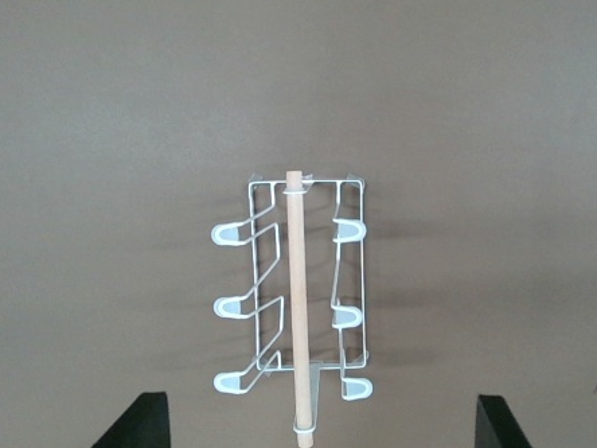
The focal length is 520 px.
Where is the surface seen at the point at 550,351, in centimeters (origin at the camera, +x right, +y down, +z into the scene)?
(31.4, 15.9, 61.6)

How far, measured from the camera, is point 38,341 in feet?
2.181

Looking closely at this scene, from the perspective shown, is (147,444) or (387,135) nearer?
(147,444)

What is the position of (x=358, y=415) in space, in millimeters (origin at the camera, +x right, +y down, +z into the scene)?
(76, 239, 645)

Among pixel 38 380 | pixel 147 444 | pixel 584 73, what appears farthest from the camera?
pixel 38 380

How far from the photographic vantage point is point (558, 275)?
60.4 centimetres

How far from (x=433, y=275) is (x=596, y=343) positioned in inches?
8.86

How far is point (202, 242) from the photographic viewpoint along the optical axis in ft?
2.083

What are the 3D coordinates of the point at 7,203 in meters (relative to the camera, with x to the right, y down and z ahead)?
(-0.339, -0.023, 0.648)

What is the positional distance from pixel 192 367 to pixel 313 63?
0.393 metres

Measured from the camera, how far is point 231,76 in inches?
24.00

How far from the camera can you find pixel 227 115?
2.018 feet

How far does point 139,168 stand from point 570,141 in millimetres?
509

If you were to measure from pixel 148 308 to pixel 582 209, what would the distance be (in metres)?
0.538

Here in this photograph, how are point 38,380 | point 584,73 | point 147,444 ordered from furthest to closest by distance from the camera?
1. point 38,380
2. point 584,73
3. point 147,444

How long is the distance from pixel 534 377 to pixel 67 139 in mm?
631

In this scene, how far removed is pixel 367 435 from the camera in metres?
0.647

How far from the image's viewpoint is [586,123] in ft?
1.908

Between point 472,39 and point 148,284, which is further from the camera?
point 148,284

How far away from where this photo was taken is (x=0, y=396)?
26.63 inches

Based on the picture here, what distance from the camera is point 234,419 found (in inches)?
25.88

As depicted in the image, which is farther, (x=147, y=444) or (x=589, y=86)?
(x=589, y=86)

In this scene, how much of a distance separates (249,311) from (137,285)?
137mm
